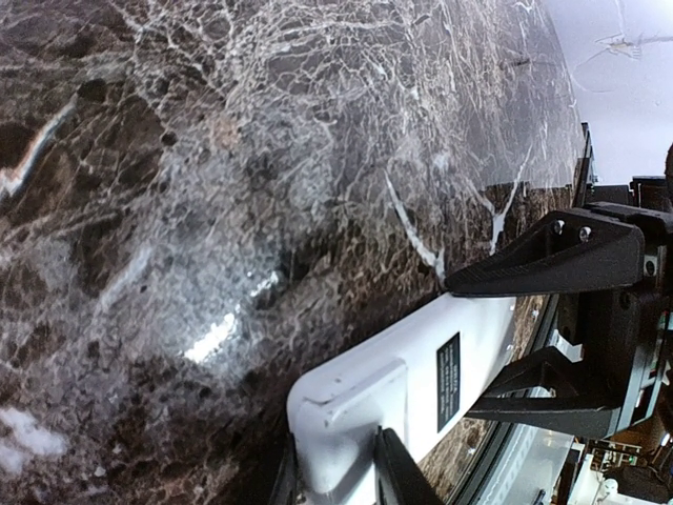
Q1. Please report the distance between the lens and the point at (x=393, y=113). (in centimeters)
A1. 12.2 cm

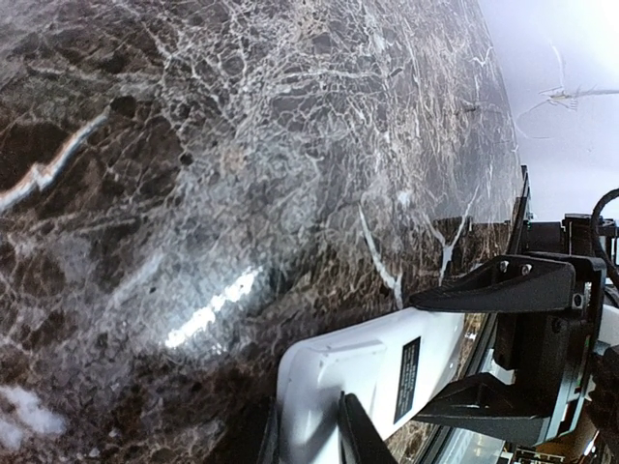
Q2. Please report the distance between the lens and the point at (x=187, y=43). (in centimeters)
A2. 7.6 cm

